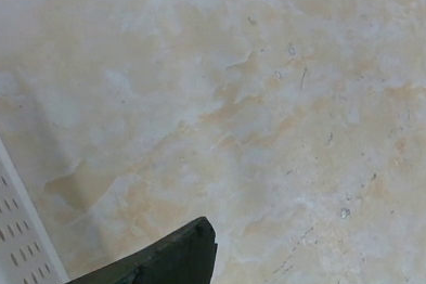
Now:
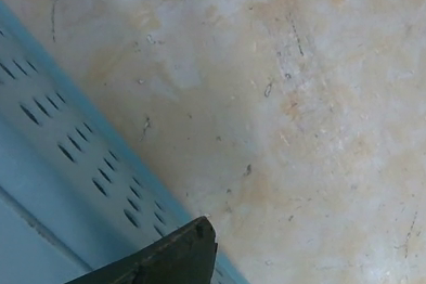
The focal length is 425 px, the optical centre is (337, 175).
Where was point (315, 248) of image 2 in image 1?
[403, 236]
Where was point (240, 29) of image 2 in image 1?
[381, 100]
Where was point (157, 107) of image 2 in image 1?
[337, 130]
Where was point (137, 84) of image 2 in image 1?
[330, 116]
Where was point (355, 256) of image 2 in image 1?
[425, 249]
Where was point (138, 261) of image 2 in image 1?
on the gripper
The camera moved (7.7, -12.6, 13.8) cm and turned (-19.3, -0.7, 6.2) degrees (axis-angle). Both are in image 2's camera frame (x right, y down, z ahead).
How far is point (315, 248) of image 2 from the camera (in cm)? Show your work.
In image 1: (403, 236)
Lens distortion: small
With the camera's turn undone = (403, 236) rotated by (19.3, 0.7, -6.2) degrees = (408, 84)
Parallax in y = 84 - 248 = -164 px
Pixels from centre = 84 - 175 = -91 px
Depth = (focal length * move down - pixels from centre * move ahead) / parallax = (425 * (-12.6) - (-91) * 13.8) / (-164) = (-5355 - (-1255.8)) / (-164) = -4099.2 / (-164) = 25.0 cm
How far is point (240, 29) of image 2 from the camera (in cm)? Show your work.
In image 1: (381, 100)
Lens distortion: small
With the camera's turn undone = (381, 100) rotated by (19.3, 0.7, -6.2) degrees = (374, -69)
Parallax in x = 374 - 240 = 134 px
Pixels from centre = 374 - 337 = 37 px
Depth = (focal length * move right - pixels from centre * move ahead) / parallax = (425 * 7.7 - 37 * 13.8) / 134 = (3272.5 - 510.6) / 134 = 2761.9 / 134 = 20.6 cm
